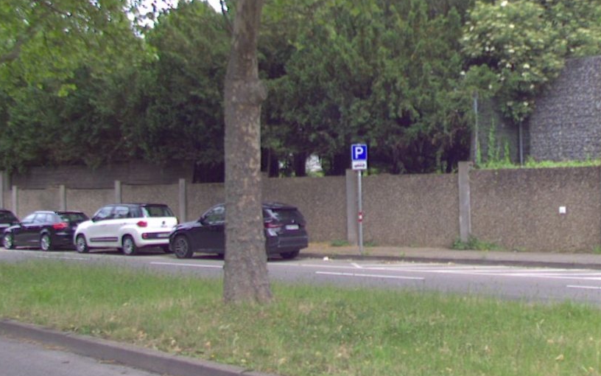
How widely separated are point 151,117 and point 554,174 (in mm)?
15261

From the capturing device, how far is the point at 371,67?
882 inches

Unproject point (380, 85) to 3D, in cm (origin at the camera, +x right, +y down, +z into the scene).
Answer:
(278, -341, 2513)

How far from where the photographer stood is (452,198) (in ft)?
65.9

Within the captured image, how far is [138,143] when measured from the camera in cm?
2922

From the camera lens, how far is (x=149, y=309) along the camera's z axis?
353 inches

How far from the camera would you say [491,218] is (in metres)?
19.3

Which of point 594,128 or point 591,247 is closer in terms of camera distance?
point 591,247

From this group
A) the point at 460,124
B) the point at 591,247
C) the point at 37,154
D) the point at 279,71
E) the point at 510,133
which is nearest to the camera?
the point at 591,247

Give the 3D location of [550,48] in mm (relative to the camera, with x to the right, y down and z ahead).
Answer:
(7349, -3984, 20928)

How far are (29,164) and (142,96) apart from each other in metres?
10.7

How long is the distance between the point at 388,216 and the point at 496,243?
11.8ft

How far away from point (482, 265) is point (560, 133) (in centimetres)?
569

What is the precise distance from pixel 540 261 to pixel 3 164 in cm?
2781

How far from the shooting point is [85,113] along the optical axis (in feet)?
99.9

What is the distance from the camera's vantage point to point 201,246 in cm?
2153

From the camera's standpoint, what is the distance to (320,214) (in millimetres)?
23346

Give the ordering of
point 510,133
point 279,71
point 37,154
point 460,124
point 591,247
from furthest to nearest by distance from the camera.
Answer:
point 37,154, point 279,71, point 510,133, point 460,124, point 591,247

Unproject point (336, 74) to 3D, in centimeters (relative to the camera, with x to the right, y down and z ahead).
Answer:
(111, -334, 2223)

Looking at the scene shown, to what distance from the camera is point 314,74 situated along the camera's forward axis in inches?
890

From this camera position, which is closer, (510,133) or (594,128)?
(594,128)

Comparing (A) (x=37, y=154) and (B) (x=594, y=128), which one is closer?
(B) (x=594, y=128)

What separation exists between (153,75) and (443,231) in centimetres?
1391
